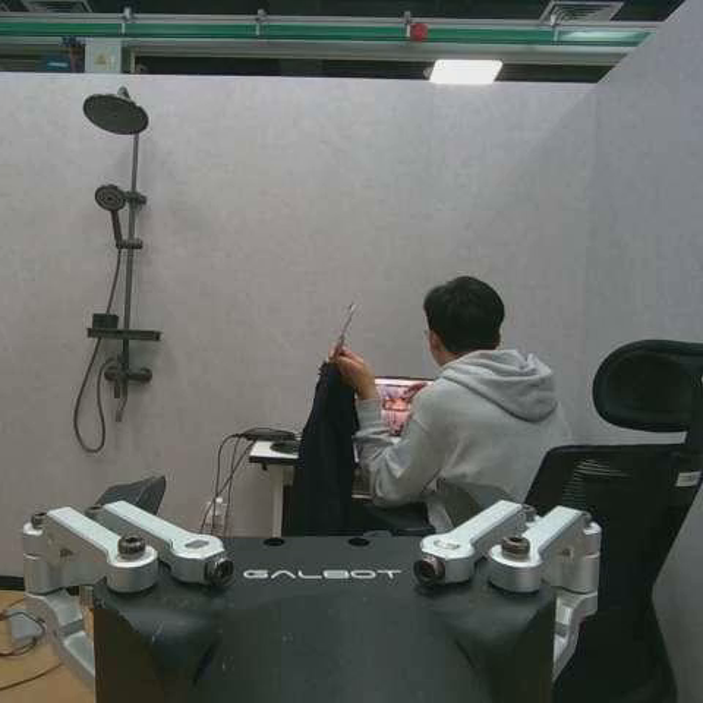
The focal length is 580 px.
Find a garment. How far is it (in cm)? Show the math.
Location: (328, 447)
Opposite edges: (299, 448), (354, 450)
Size in the image = √((354 − 299)² + (450 − 448)²) = 55 px
Real size ≈ 14.2 cm
Distance = focal length × real size ÷ size in the image = 580 × 14.2 ÷ 55 = 149.7 cm
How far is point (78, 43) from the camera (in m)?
4.080
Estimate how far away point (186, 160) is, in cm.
237.9
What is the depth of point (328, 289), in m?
2.355
